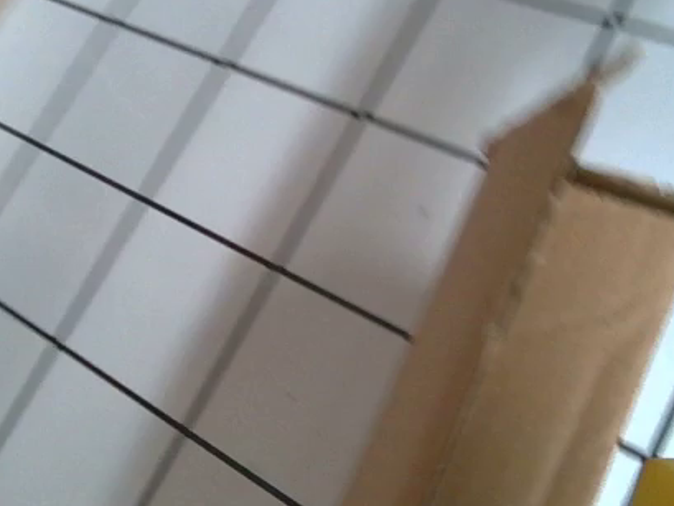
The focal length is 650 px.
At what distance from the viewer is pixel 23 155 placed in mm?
424

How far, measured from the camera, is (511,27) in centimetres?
36.7

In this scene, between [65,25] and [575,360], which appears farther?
[65,25]

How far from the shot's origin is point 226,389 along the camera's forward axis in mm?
344

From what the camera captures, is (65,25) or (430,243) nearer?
(430,243)

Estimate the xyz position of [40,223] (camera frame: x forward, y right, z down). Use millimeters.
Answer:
(405, -189, -19)

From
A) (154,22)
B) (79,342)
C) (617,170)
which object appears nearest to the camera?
(617,170)

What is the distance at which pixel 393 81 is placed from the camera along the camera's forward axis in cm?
37.5

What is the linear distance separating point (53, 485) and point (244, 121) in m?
0.235

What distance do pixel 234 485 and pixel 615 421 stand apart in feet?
0.738

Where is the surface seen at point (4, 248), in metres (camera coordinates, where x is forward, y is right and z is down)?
(0.406, -0.214, -0.003)

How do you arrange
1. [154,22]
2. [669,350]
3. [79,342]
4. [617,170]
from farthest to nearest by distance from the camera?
[154,22] > [79,342] > [617,170] > [669,350]

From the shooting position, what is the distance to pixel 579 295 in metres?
0.161

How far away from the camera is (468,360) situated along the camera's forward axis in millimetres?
142

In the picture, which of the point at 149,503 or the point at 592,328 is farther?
the point at 149,503

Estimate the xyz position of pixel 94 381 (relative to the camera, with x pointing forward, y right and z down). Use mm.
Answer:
(363, -138, 73)

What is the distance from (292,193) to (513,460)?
23.9 cm

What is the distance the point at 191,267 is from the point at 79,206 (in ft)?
0.302

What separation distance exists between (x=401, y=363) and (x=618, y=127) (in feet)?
0.531

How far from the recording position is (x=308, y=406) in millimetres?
331

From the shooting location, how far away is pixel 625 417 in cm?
15.4

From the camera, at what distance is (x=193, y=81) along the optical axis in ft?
1.339

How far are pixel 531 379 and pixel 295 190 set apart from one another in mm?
231
